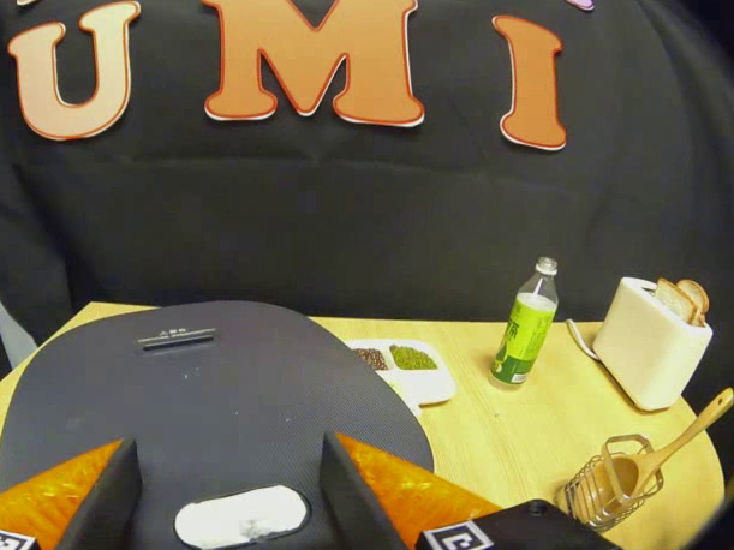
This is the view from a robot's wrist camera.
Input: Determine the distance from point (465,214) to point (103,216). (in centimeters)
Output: 71.3
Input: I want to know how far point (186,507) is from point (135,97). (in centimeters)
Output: 69.7
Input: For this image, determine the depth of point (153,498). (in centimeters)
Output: 10.6
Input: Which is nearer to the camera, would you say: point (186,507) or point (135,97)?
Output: point (186,507)
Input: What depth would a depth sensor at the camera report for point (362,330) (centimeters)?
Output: 66.7
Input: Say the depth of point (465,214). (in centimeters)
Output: 69.3
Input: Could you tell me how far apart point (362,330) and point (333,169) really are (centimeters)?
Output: 31.4
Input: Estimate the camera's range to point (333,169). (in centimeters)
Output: 62.4
